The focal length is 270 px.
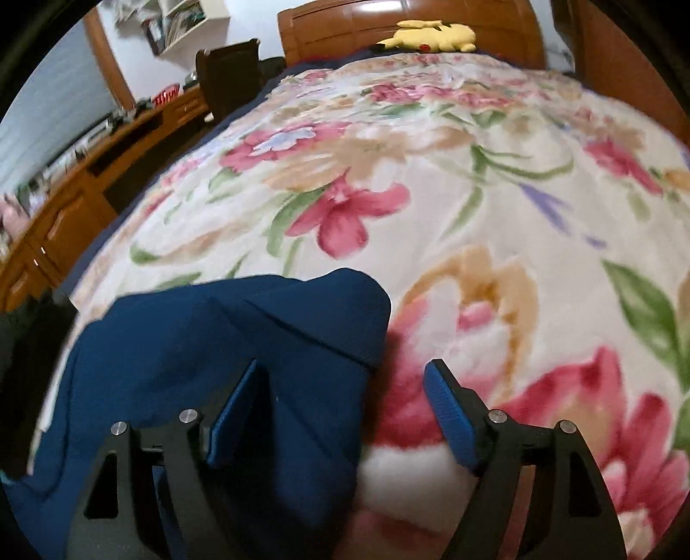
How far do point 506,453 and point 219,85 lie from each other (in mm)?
1264

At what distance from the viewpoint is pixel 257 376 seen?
0.091 m

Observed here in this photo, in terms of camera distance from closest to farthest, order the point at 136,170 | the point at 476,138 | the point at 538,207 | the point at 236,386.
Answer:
1. the point at 236,386
2. the point at 538,207
3. the point at 476,138
4. the point at 136,170

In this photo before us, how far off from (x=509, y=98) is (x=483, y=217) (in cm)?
27.7

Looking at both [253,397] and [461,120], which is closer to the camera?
[253,397]

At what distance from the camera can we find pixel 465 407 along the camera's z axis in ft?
0.225

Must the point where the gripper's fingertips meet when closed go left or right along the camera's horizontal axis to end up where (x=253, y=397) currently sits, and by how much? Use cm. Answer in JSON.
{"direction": "left", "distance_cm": 3.4}

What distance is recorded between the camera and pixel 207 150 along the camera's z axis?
1.075 ft

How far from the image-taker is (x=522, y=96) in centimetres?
22.4

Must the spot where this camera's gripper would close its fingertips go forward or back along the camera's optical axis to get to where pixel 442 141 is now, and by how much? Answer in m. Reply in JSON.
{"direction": "forward", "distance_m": 0.031}

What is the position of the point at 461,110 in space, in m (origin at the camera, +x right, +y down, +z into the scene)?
(0.114, -0.178, 0.200)

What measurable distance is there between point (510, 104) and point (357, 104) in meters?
0.200

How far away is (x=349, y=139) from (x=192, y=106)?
147.9 centimetres

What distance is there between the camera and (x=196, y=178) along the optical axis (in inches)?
9.97

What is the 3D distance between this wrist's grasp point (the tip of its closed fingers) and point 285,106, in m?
0.485

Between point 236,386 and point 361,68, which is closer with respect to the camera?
point 236,386

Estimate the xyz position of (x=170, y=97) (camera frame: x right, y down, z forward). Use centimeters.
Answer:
(-95.0, -105.8, 91.2)

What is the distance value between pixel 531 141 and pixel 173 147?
1.529m

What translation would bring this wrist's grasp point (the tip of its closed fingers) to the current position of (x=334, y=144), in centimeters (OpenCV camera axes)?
(-1.0, -16.0, 7.1)

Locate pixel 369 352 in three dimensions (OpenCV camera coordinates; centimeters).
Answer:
(0.8, 2.1, 9.2)

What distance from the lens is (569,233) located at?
8.8cm

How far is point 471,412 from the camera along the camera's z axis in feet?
0.218

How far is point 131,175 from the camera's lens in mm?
869

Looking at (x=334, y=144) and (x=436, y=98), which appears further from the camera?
(x=436, y=98)

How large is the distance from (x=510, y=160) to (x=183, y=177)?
35.5cm

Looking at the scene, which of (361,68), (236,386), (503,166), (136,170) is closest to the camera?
(236,386)

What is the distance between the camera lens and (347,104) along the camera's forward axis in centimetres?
31.2
